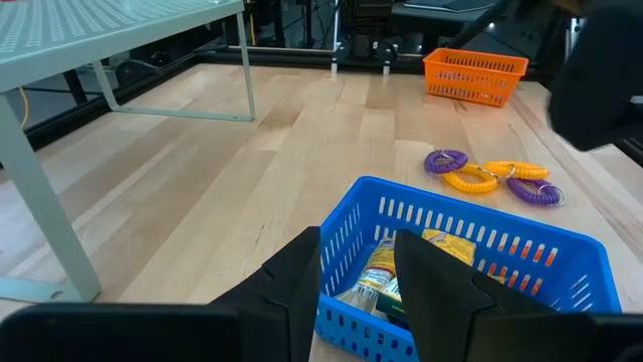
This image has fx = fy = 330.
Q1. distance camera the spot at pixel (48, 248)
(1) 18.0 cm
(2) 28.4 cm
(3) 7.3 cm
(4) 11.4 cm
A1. (2)

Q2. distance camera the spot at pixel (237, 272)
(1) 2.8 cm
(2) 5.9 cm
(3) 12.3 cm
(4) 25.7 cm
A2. (4)

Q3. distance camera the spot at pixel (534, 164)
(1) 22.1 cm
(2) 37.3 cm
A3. (2)

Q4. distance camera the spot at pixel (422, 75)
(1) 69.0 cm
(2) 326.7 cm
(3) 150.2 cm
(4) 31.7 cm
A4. (1)

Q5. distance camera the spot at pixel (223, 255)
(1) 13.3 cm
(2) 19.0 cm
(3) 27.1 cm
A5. (3)

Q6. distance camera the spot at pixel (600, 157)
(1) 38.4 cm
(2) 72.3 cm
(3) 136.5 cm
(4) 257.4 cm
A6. (1)

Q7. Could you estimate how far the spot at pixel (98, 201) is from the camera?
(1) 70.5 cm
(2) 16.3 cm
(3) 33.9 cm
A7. (3)

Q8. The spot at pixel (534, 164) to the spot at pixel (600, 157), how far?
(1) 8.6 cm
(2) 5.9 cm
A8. (1)

